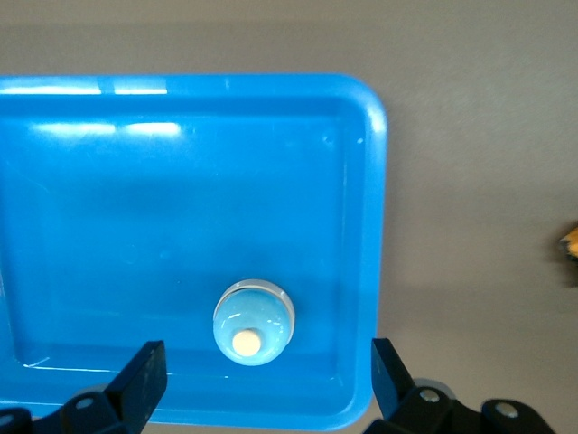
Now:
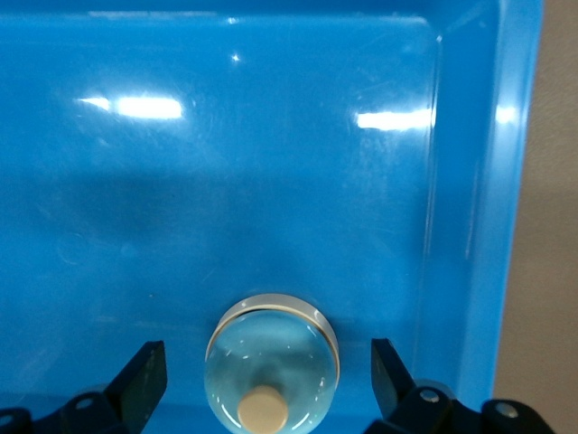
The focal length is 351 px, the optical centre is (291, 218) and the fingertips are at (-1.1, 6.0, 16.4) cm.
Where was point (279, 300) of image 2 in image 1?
[259, 283]
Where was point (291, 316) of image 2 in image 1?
[265, 292]
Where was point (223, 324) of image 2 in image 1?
[225, 297]
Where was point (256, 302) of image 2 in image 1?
[245, 284]
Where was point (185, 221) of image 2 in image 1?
[201, 220]
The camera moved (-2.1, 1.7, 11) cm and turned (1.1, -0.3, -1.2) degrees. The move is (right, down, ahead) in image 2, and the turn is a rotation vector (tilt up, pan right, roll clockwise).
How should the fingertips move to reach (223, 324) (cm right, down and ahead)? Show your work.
Match in image 1: (225, 297)
Lens distortion: small
With the camera's turn undone = (225, 297) rotated by (-1.1, 0.3, 1.2) degrees = (225, 303)
Disparity in y = 303 - 324 = -21 px
Pixels from centre = 303 - 218 = 85 px
Depth = (focal length × move down - pixels from centre × move ahead) / disparity = (351 × 1.7 - 85 × 11) / (-21) = (596.7 - 935) / (-21) = -338.3 / (-21) = 16.1 cm
Right of the camera = (x - centre x) × depth / focal length = (223 - 291) × 16.1 / 351 = -3.1 cm
Down from the camera = (y - centre y) × depth / focal length = (324 - 218) × 16.1 / 351 = 4.9 cm
From the fingertips = (right, down, depth) - fingertips = (-3.1, 4.9, 16.1) - (-1.1, 6.0, 16.4) = (-2.0, -1.1, -0.3) cm
Is that point where the fingertips would close? maybe
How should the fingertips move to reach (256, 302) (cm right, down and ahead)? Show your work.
Match in image 1: (245, 284)
Lens distortion: small
With the camera's turn undone = (245, 284) rotated by (-1.1, 0.3, 1.2) degrees = (245, 290)
Disparity in y = 290 - 302 = -12 px
Pixels from centre = 290 - 218 = 72 px
Depth = (focal length × move down - pixels from centre × move ahead) / disparity = (351 × 1.7 - 72 × 11) / (-12) = (596.7 - 792) / (-12) = -195.3 / (-12) = 16.3 cm
Right of the camera = (x - centre x) × depth / focal length = (256 - 291) × 16.3 / 351 = -1.6 cm
Down from the camera = (y - centre y) × depth / focal length = (302 - 218) × 16.3 / 351 = 3.9 cm
From the fingertips = (right, down, depth) - fingertips = (-1.6, 3.9, 16.3) - (-1.1, 6.0, 16.4) = (-0.5, -2.1, -0.1) cm
Is that point where the fingertips would close? no
